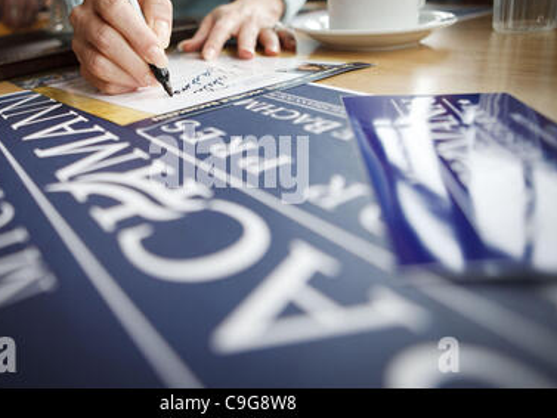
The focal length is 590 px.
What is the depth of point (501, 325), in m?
0.24
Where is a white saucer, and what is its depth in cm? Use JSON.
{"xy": [371, 36], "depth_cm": 52.8}
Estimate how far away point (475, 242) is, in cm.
26.6
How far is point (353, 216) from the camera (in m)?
0.29
